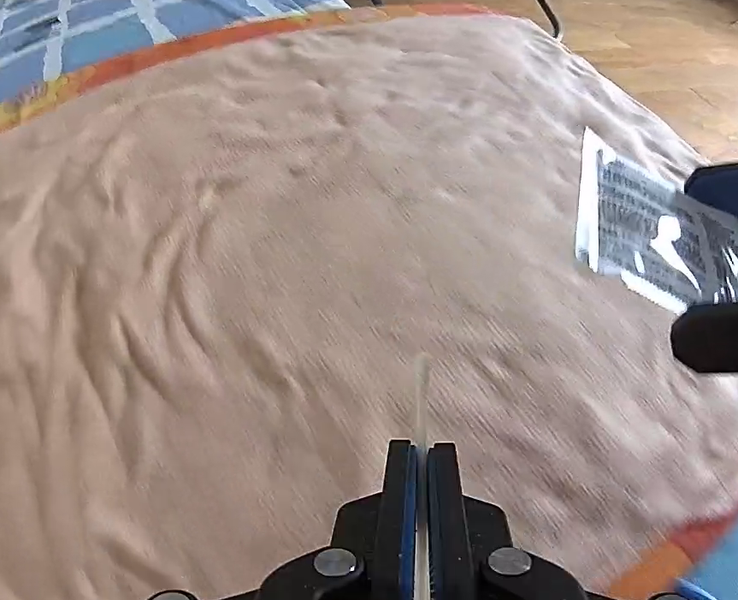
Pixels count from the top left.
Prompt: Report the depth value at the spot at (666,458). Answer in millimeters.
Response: 238 mm

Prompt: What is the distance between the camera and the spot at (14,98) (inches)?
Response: 18.0 in

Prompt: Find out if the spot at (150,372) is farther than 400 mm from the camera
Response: no

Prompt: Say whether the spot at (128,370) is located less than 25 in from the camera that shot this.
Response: yes

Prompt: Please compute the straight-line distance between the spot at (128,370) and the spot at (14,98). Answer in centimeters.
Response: 42.6 cm

